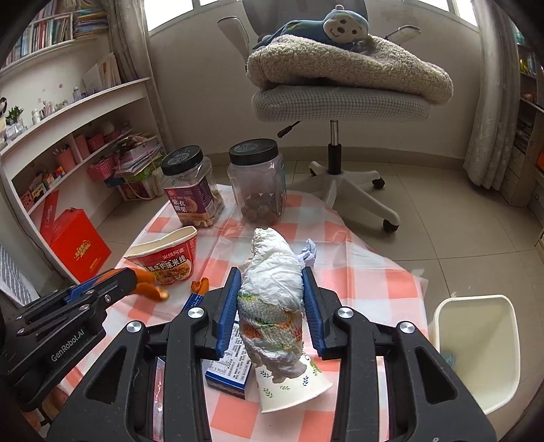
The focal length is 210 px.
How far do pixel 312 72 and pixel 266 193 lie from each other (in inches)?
11.28

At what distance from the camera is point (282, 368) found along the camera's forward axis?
0.304ft

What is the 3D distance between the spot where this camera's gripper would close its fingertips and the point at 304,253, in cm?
17.7

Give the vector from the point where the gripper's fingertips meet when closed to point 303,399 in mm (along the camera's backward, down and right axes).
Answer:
(-26, 144, 31)

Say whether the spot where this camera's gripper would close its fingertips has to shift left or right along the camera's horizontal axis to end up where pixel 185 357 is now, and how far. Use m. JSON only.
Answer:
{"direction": "left", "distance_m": 0.029}

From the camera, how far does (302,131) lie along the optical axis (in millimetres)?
1152

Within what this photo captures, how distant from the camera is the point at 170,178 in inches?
14.98

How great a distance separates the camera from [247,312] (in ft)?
0.32

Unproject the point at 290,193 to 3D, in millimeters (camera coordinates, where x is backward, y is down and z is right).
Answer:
(-527, -72, 48)

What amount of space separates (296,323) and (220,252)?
0.32m

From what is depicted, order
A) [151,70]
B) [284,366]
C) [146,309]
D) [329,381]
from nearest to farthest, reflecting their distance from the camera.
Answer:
[284,366] → [329,381] → [146,309] → [151,70]

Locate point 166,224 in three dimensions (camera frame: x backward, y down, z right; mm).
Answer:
(-498, 6, -274)

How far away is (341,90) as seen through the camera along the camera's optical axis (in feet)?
1.20

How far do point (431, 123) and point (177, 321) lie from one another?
1450mm

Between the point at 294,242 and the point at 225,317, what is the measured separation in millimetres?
315

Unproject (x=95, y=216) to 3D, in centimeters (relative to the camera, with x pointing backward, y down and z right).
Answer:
(-105.8, -4.0, -121.4)

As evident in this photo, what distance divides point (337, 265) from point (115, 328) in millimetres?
430

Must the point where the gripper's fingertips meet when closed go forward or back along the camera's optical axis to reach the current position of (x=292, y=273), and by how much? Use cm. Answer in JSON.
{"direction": "back", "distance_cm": 2.2}

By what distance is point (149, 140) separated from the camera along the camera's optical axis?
1.08 metres

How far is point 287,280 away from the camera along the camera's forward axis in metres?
0.10

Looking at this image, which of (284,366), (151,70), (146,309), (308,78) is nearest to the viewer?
(284,366)

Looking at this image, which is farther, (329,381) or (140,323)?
(329,381)

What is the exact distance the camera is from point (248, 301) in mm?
98

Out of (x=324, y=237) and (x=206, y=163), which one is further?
(x=206, y=163)

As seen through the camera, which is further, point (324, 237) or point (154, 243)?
point (324, 237)

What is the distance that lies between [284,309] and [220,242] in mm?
335

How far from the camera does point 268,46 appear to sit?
1.161ft
